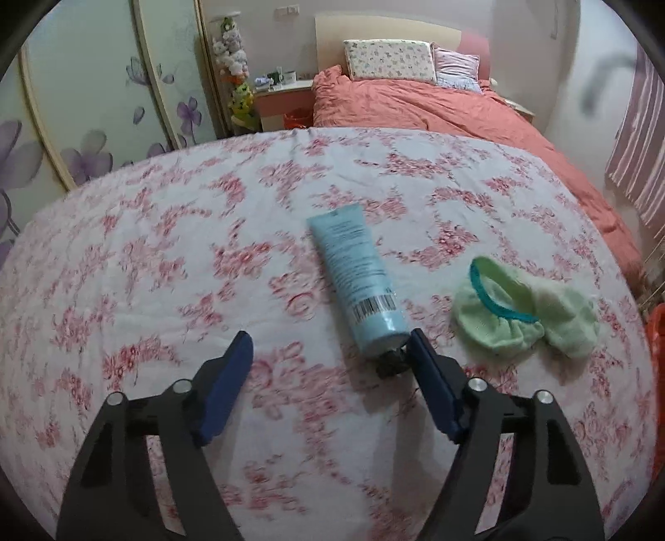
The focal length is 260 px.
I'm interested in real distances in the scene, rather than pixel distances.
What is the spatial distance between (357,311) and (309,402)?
49 mm

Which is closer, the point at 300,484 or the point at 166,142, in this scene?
the point at 300,484

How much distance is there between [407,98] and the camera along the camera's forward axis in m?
1.145

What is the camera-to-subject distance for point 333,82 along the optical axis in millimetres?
1272

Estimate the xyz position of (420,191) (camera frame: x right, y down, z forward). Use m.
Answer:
(0.073, -0.066, 0.194)

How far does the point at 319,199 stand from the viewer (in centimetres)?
19.1

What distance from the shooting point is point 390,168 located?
8.45 inches

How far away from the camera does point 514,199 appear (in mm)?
192

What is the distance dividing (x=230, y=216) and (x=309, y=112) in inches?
68.24

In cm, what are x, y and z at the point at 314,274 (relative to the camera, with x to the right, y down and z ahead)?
(-0.9, 0.2, 14.9)

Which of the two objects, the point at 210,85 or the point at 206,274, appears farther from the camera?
the point at 210,85

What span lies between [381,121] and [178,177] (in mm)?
913

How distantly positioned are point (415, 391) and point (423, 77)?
6.701ft

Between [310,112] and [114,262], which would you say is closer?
[114,262]

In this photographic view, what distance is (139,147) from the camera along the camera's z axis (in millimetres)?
909

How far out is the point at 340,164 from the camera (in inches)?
8.68

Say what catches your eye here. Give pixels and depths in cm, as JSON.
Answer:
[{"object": "pale green sock", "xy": [523, 308], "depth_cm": 11.4}, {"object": "table", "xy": [146, 257], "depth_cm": 16.6}, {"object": "blue tube", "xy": [358, 278], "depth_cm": 12.9}]

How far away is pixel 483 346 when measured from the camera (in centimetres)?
11.7
